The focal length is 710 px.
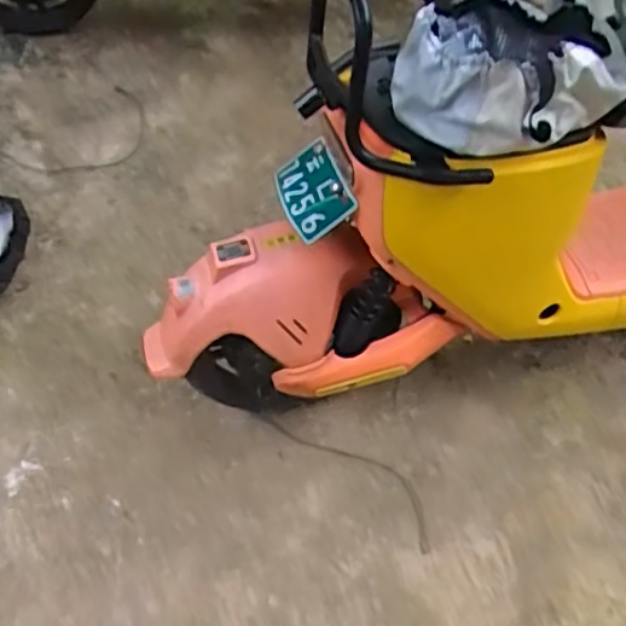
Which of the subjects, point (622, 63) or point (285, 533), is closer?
point (622, 63)

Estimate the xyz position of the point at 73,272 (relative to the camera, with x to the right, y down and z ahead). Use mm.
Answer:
(-505, -85, 1493)

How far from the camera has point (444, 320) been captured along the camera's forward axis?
3.785 feet

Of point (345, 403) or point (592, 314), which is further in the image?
point (345, 403)

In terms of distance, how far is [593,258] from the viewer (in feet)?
3.962

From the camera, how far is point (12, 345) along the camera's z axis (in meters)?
1.449

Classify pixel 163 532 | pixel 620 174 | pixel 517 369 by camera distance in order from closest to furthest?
pixel 163 532 < pixel 517 369 < pixel 620 174

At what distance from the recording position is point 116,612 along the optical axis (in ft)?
3.997

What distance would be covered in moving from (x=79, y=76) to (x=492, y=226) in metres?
1.203

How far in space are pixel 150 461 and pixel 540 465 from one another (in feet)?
2.419

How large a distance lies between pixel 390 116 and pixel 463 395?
0.683 metres

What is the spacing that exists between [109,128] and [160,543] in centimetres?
92.1

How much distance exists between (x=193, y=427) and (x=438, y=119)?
2.677 ft

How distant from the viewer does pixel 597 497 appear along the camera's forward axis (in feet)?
4.342

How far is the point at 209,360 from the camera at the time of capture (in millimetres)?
1251

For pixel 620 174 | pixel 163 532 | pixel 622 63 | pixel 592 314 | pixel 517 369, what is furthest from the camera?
pixel 620 174

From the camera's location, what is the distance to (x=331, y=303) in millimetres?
1078

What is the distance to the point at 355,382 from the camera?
1.157 meters

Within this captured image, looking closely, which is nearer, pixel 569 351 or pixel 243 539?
pixel 243 539

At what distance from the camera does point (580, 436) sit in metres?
1.379

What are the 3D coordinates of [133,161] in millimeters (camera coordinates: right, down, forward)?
(-420, -355, 1656)

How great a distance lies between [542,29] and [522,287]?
0.388m

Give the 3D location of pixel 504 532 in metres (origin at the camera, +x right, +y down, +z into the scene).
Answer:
(0.349, 0.400, 1.301)
